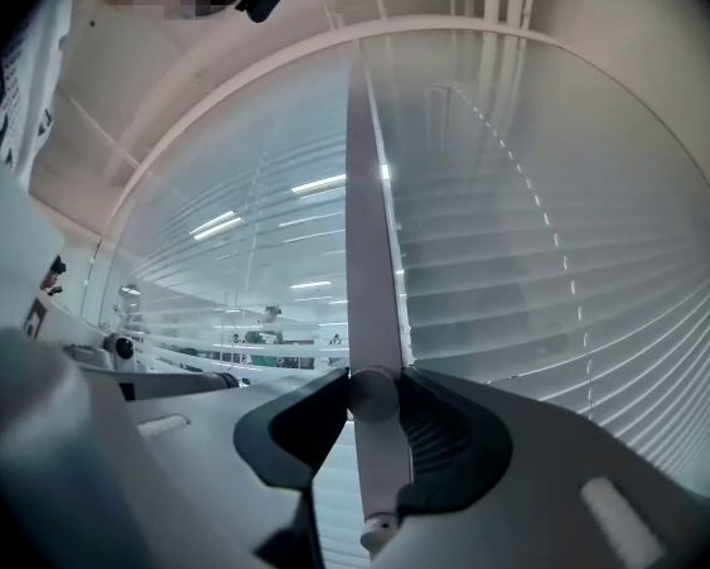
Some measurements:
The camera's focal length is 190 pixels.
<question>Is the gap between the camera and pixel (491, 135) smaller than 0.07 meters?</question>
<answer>No.</answer>
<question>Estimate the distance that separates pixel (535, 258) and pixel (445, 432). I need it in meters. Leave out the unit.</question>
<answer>0.170</answer>
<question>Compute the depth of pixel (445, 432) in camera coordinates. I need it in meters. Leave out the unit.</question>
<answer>0.056</answer>
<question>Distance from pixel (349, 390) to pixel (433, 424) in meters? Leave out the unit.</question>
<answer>0.051</answer>
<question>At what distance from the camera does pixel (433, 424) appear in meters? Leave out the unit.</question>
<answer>0.065</answer>
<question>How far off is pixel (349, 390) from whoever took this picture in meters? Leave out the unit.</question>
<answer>0.102</answer>
